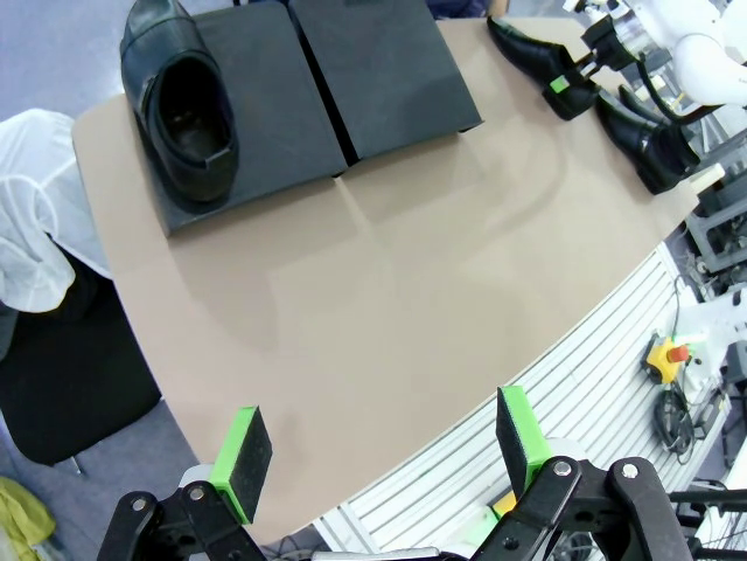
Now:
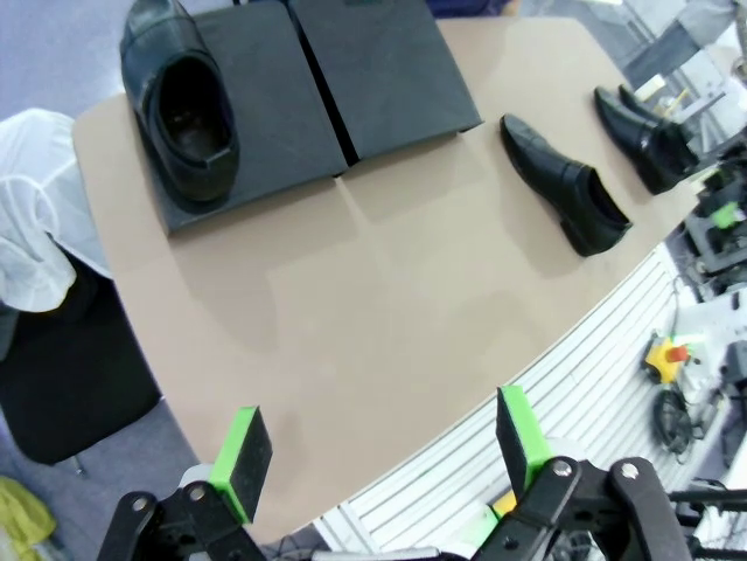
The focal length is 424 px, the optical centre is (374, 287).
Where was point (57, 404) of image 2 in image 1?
[57, 405]
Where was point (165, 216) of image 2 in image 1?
[164, 216]
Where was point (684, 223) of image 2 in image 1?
[685, 223]
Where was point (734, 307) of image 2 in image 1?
[735, 305]
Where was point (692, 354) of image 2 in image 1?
[693, 354]
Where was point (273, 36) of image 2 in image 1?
[273, 36]
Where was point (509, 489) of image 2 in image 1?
[509, 489]
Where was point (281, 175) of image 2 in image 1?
[281, 175]
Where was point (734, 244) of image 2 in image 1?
[735, 244]
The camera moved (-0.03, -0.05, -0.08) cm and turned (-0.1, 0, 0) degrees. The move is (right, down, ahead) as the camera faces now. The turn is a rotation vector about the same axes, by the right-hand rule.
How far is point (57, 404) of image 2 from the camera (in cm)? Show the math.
Same point in image 1: (57, 405)
Lens distortion: too large to triangulate
Depth by eye ~ 73.0 cm
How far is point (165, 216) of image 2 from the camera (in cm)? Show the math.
Same point in image 1: (164, 216)
Lens distortion: too large to triangulate
Depth by eye ~ 39.8 cm
